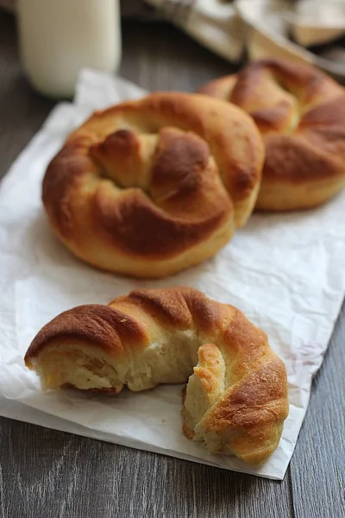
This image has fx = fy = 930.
In the real world, how long is the baked bread roll at <170, 357> in millimeters? Format: JSON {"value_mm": 105}
Tell me the distance from the camera to the baked bread roll at <170, 357>. Report lengths in millimeters. Format: JSON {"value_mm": 400}
